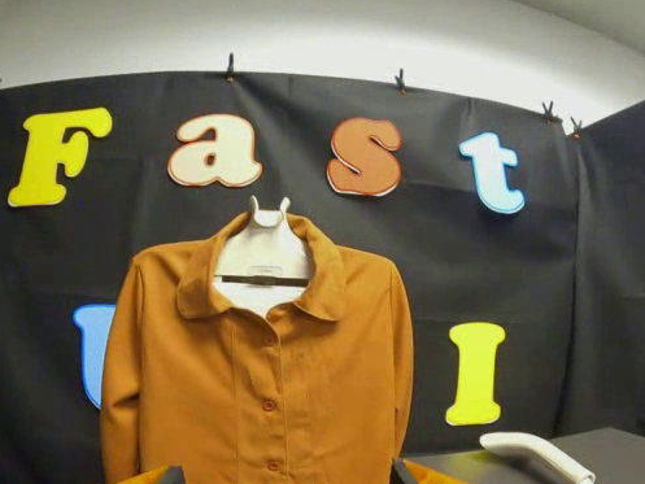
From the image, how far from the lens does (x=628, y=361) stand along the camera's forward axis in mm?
962

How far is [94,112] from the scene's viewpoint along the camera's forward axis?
965 mm

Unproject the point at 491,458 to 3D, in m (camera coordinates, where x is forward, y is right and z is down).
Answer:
(0.592, 0.298, 0.410)

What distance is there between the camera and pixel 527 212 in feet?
3.807

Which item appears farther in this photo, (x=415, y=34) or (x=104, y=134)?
(x=415, y=34)

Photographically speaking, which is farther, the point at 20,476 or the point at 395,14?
the point at 395,14

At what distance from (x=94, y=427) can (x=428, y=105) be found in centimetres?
134.9

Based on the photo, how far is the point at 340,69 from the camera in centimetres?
124.1

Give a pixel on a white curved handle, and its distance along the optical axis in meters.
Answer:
(550, 456), 0.484 meters

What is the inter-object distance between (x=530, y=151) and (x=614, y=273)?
0.506 metres

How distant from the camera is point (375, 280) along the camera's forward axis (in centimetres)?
60.7

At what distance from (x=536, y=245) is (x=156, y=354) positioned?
3.581 feet

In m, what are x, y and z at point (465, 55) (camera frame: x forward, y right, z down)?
(1.379, 0.535, -0.810)

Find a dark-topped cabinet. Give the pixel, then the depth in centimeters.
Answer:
(626, 463), 48.3 centimeters

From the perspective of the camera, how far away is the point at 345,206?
107.2 cm

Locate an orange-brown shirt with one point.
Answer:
(261, 404)

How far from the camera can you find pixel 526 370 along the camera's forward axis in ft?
3.508

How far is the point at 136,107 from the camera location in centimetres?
100.6

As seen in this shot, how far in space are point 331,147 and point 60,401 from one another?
99.2 cm
